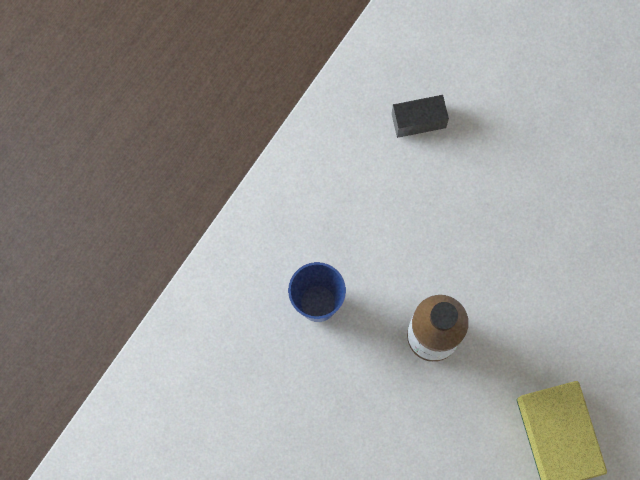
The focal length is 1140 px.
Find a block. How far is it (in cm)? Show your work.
Position in the image: (420, 116)
Edges: (393, 121), (446, 110)
Apparent size = √((446 − 393)² + (121 − 110)²) = 54 px
Actual size ≈ 6.7 cm
Depth = focal length × actual size ÷ apparent size = 1140 × 6.7 ÷ 54 = 141.4 cm
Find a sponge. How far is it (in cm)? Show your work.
Position in the image: (561, 433)
Edges: (530, 444), (592, 425)
Apparent size = √((592 − 530)² + (444 − 425)²) = 65 px
Actual size ≈ 7.6 cm
Depth = focal length × actual size ÷ apparent size = 1140 × 7.6 ÷ 65 = 133.3 cm
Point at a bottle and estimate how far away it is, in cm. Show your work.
Position in the image: (437, 328)
Edges: (413, 316), (461, 340)
Apparent size = √((461 − 413)² + (340 − 316)²) = 54 px
Actual size ≈ 6.0 cm
Depth = focal length × actual size ÷ apparent size = 1140 × 6.0 ÷ 54 = 126.7 cm
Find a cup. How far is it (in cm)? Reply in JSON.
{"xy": [317, 291], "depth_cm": 139.8}
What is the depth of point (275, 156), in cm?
144.4
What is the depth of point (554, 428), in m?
1.329
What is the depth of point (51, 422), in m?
2.016
